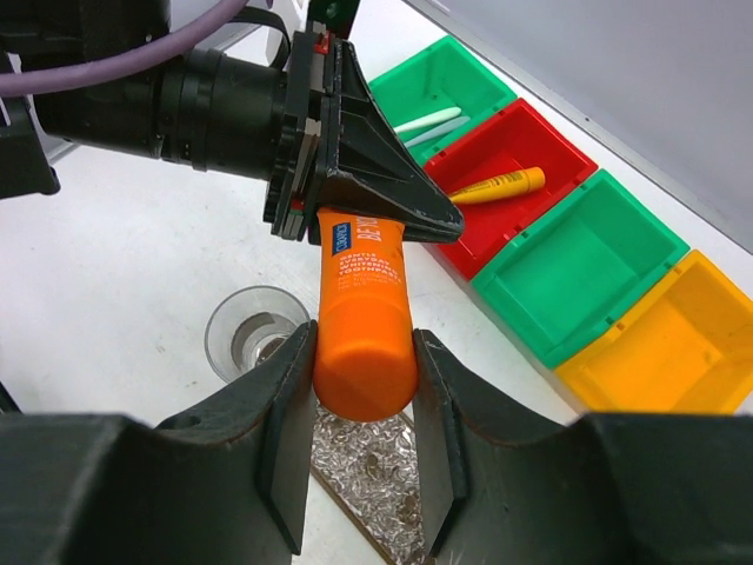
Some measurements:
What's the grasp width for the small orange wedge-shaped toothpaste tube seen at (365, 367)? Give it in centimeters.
2.7 centimeters.
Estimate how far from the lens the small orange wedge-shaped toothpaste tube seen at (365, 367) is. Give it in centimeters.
12.2 centimeters.
